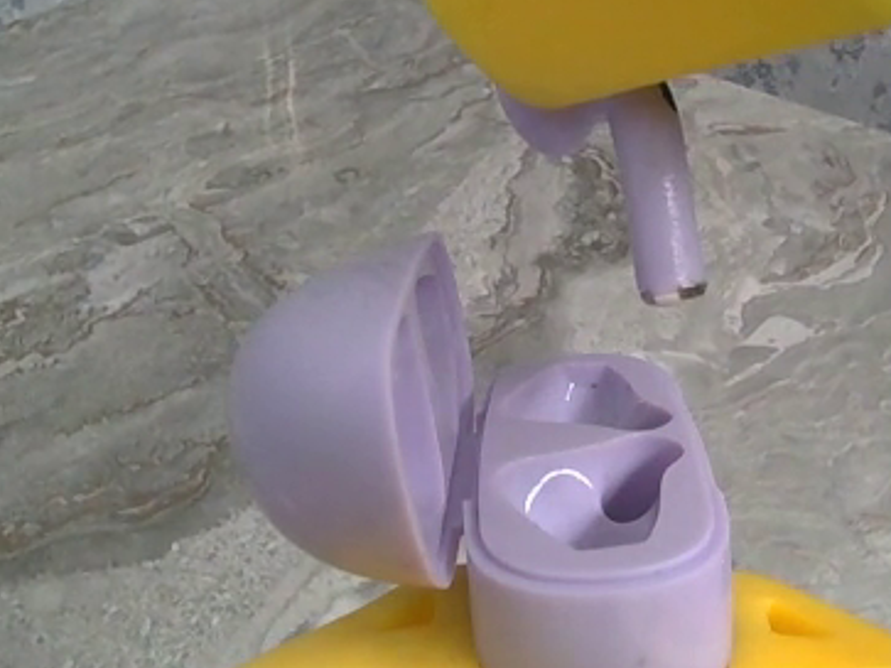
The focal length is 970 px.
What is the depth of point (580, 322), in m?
0.434
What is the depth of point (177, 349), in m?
0.392
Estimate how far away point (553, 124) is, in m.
0.084
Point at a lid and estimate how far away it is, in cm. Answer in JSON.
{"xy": [359, 411], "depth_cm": 6.7}
